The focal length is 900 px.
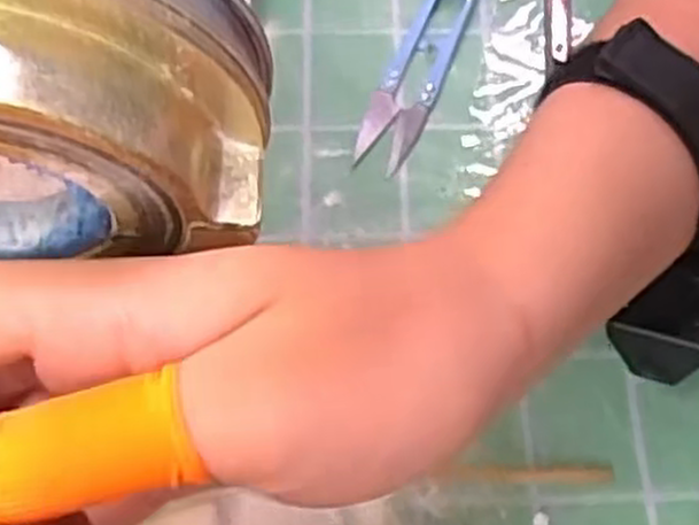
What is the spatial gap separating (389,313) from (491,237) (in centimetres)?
4.3

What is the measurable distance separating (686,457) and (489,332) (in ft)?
0.519

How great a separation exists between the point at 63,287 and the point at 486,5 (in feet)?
0.862

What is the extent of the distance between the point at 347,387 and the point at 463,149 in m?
0.206

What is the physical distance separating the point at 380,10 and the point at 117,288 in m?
0.239

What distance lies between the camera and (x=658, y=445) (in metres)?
0.318

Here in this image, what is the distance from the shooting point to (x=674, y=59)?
246mm

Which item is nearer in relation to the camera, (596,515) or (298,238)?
(596,515)

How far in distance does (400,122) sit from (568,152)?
140mm

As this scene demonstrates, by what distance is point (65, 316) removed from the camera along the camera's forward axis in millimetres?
181

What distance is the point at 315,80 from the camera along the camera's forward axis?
0.374m

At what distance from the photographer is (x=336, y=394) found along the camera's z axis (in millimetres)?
171

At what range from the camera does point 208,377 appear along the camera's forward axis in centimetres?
16.9

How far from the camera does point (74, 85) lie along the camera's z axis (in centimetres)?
16.1

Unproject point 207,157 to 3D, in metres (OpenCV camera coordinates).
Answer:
(-0.031, -0.024, 0.201)

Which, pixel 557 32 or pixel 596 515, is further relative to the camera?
pixel 557 32

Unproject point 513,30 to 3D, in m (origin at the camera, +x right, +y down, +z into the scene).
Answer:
(0.072, -0.101, 0.380)

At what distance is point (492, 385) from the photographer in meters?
0.192

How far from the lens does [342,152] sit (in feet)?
1.183

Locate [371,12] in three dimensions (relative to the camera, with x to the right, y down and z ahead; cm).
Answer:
(1.0, -11.0, 38.4)
